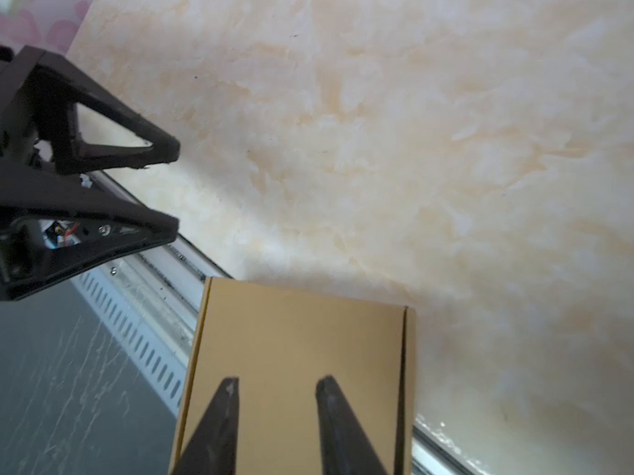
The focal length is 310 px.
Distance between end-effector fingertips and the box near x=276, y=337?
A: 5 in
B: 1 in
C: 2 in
A: 5 in
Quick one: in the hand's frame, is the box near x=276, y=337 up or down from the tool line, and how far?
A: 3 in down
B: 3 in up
A: 3 in down
